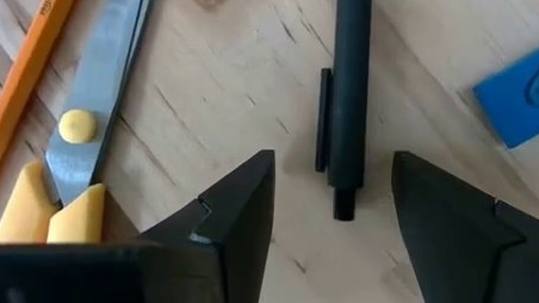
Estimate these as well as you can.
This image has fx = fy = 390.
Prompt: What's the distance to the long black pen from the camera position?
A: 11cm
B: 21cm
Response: A

